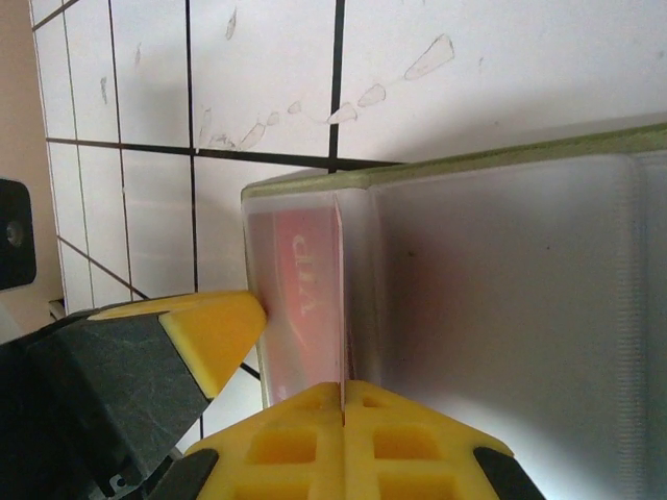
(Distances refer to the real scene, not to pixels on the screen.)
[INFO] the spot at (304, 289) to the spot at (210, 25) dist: 0.125 metres.
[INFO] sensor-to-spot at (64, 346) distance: 0.132 metres.
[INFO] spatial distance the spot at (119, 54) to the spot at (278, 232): 0.188 metres.
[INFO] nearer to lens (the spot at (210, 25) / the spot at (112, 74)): The spot at (210, 25).
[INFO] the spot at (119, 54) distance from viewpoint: 0.253 metres.
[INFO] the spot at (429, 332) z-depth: 0.115 metres.
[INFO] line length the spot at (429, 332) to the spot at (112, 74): 0.267 metres.
